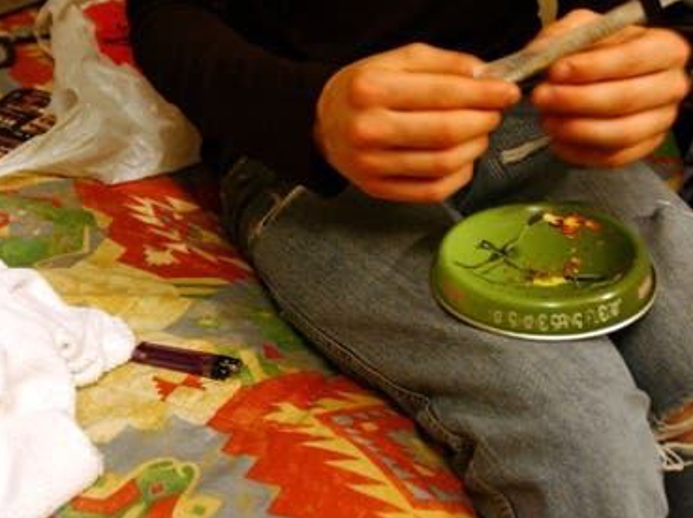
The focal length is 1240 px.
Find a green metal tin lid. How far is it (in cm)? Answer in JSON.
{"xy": [543, 271], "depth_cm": 85.1}
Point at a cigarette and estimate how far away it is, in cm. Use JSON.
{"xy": [562, 44], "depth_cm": 79.0}
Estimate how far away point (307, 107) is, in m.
0.83
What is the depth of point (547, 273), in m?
0.85
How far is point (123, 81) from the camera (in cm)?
127.5
